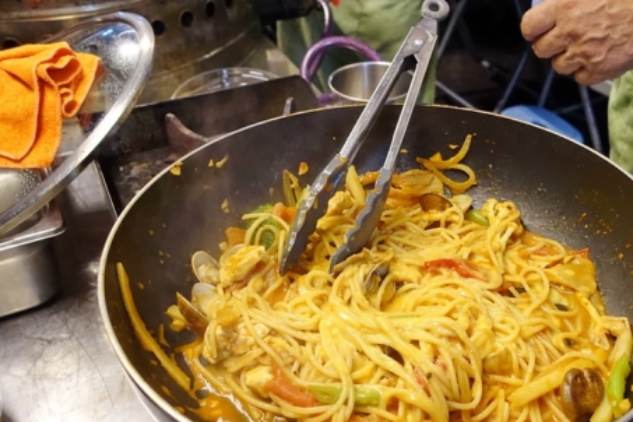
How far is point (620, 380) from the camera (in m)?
0.48
